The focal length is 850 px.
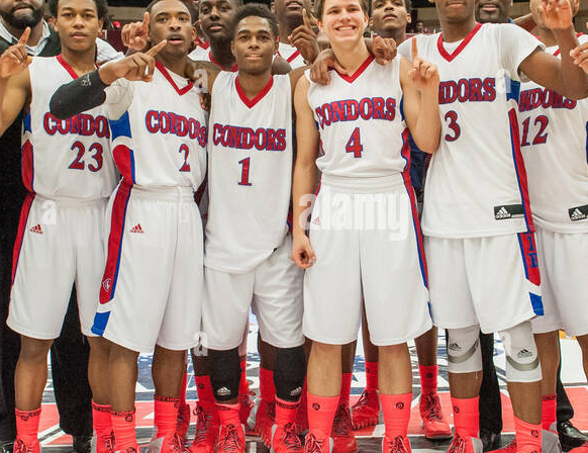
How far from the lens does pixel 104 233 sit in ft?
12.5

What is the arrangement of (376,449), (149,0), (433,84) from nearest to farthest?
(433,84) → (376,449) → (149,0)

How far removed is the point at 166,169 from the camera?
3731 millimetres

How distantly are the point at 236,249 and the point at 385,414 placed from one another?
972 mm

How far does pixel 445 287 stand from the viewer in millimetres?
3521

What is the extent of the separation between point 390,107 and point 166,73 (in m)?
1.04

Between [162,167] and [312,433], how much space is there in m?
1.32

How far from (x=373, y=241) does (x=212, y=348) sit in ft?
3.00

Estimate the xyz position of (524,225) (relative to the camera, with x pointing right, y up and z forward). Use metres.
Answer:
(0.96, 0.00, 3.47)

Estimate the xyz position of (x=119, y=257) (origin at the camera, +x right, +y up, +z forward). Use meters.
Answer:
(-0.73, -0.13, 3.66)

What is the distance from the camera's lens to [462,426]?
12.0 feet

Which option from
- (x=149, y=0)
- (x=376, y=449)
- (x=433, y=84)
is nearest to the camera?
(x=433, y=84)

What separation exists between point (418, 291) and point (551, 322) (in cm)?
67

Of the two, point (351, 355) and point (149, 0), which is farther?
point (149, 0)

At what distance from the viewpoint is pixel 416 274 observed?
3.54m

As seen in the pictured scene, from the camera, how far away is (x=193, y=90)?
393 cm

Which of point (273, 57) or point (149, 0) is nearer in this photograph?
point (273, 57)

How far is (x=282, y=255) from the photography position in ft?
12.6

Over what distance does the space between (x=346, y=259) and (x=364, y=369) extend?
9.13ft

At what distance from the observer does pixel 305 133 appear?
3801mm

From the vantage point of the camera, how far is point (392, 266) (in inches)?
138

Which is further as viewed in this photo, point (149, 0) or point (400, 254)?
point (149, 0)

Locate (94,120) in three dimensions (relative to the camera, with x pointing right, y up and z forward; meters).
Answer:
(-0.87, 0.46, 3.83)
